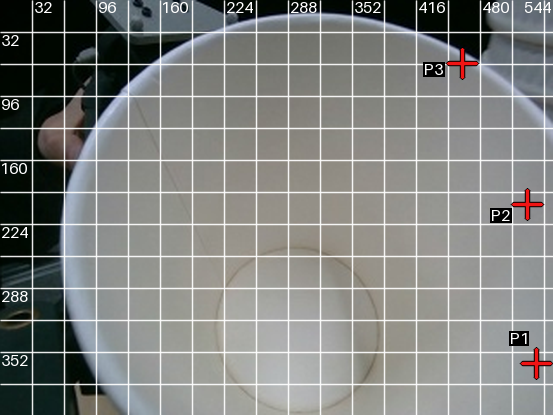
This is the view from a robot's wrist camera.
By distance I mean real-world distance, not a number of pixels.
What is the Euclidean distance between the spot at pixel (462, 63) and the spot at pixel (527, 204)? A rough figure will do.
3 cm.
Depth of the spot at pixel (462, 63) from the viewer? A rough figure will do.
7 cm.
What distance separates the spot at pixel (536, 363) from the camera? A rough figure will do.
6 cm.
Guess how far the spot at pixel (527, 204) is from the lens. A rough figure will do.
7 cm.
